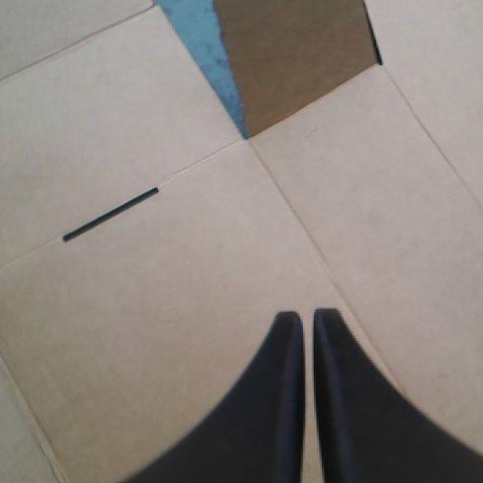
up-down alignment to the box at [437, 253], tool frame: 2.4 inches down
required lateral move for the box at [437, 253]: right
